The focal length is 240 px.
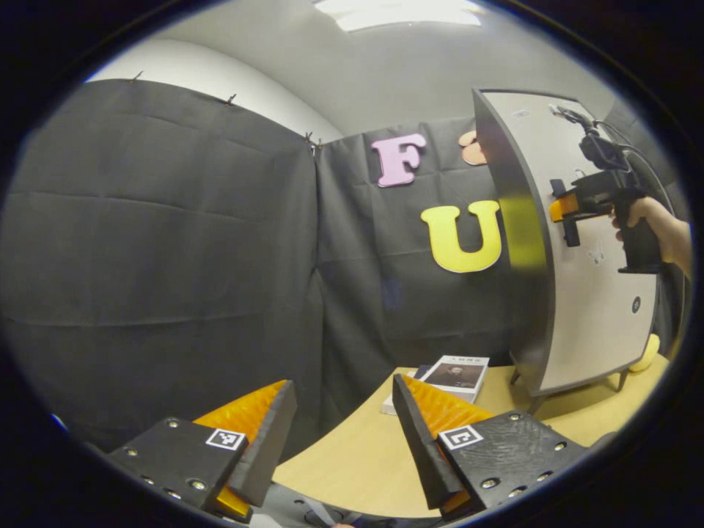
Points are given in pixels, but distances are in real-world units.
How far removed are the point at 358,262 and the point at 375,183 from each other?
0.460 metres

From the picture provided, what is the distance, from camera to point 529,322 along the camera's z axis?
0.448m

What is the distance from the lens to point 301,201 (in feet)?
3.628

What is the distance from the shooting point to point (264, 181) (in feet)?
3.013

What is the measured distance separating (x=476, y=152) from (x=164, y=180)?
1.313 meters

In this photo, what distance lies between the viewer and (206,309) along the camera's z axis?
24.57 inches

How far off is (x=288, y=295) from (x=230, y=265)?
297mm

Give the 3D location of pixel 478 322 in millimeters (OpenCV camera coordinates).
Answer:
(539, 278, 864)

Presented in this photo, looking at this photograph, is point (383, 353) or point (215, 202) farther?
point (383, 353)

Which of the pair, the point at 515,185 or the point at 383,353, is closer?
the point at 515,185

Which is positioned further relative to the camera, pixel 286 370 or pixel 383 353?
pixel 383 353

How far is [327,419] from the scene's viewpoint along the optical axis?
0.977m

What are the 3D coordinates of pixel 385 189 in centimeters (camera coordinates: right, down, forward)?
(16.7, -41.6, 109.4)

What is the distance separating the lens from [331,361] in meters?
1.081

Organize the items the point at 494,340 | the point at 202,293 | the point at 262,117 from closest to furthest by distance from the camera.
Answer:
the point at 202,293
the point at 494,340
the point at 262,117

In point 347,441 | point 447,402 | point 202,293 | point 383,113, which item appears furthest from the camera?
point 383,113

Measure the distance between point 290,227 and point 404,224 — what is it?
52.0 centimetres

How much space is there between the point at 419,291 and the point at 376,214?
1.484 feet

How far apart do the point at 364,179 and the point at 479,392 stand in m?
1.179

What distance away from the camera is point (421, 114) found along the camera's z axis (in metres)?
2.177

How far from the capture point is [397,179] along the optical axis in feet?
3.531

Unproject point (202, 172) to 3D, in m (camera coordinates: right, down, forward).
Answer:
(-0.528, -0.373, 0.649)

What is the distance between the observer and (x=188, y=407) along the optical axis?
46.3cm
